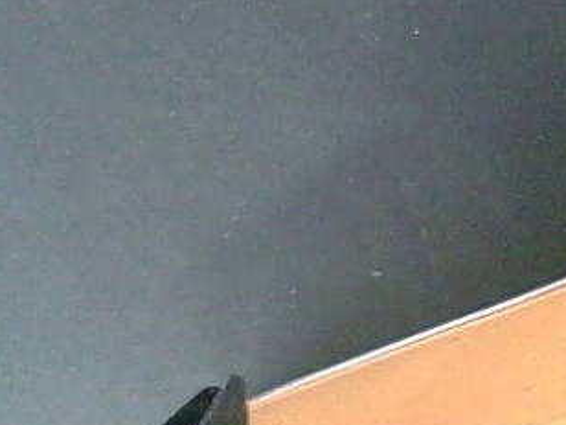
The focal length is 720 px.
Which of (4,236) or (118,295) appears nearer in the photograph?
(118,295)

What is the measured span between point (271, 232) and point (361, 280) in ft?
0.07

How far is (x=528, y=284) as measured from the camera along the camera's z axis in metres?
0.12

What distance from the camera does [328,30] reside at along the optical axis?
0.417 feet

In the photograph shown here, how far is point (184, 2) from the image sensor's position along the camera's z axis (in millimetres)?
145

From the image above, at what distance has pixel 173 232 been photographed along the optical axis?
172 millimetres

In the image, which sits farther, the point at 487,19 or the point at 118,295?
the point at 118,295

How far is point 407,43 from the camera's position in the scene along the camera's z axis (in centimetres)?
11.8

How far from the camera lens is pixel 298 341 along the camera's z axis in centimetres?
15.9

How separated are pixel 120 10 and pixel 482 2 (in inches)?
3.25

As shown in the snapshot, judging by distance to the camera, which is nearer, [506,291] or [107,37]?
[506,291]

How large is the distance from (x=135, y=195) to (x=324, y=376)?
0.06 metres

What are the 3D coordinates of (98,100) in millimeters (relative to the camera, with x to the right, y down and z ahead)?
(-42, -26, 172)

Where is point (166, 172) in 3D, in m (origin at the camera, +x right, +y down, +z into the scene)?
(-0.026, -0.009, 0.166)

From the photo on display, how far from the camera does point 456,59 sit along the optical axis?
0.374ft

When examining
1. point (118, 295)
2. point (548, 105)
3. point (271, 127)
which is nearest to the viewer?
point (548, 105)

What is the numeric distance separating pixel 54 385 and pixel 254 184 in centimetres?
11.7

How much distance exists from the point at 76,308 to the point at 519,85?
14.4 cm

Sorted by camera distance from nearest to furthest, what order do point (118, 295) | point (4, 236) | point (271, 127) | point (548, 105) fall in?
point (548, 105), point (271, 127), point (118, 295), point (4, 236)

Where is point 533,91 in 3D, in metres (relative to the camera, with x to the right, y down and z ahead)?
(0.039, -0.019, 0.108)

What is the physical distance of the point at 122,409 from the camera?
0.697ft

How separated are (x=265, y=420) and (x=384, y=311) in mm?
34

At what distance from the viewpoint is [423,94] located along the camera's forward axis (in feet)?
0.39
